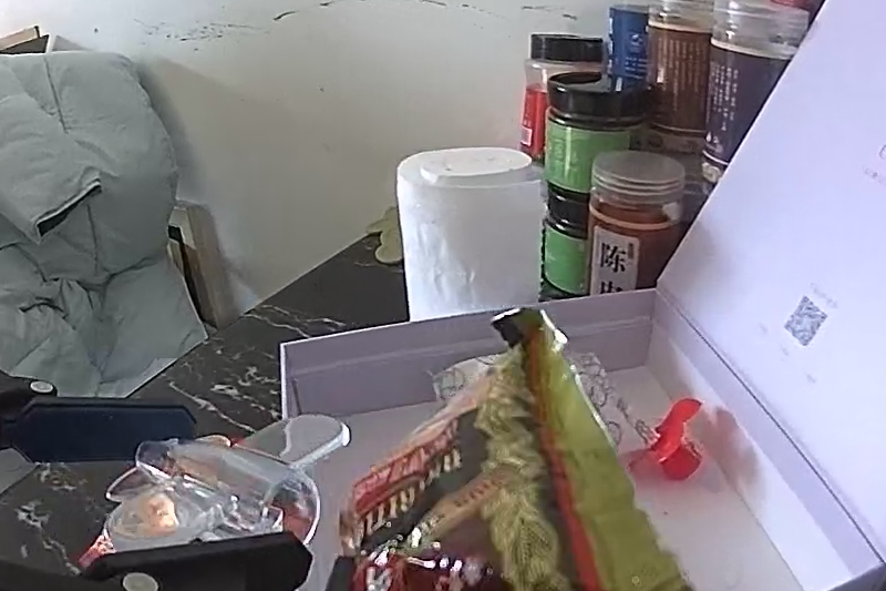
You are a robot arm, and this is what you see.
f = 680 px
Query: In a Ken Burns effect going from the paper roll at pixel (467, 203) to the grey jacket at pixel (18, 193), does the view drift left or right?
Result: Left
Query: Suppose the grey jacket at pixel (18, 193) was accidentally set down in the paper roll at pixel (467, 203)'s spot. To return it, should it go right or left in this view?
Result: Left
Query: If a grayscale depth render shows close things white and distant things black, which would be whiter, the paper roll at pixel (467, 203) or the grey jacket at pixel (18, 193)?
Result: The paper roll
